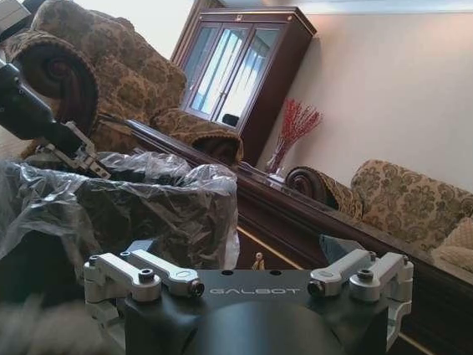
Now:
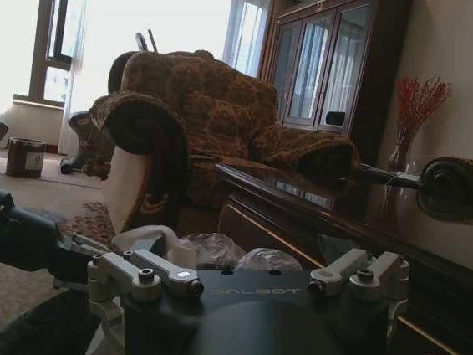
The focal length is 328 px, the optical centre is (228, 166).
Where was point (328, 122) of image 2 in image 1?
[223, 121]
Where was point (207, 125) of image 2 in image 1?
[116, 90]
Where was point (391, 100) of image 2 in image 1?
[278, 116]
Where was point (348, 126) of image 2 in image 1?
[240, 127]
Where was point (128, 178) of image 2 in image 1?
hidden
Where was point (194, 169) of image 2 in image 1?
[99, 125]
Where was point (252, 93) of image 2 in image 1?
[164, 74]
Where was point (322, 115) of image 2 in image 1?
[220, 113]
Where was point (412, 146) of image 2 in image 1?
[285, 157]
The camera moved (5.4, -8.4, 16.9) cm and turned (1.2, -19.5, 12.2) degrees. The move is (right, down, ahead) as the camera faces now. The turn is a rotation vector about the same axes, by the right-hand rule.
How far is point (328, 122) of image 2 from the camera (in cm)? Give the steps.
In image 1: (223, 121)
Lens distortion: small
Without the rotation = (223, 121) rotated by (-1.2, 19.5, -12.2) degrees = (328, 116)
Parallax in y = 116 - 122 = -6 px, too small to triangulate
Depth ≈ 291.4 cm
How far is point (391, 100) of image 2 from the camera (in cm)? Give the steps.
In image 1: (278, 116)
Lens distortion: small
Without the rotation = (278, 116) rotated by (-1.2, 19.5, -12.2) degrees = (389, 94)
Parallax in y = 94 - 100 = -6 px, too small to triangulate
Depth ≈ 275.0 cm
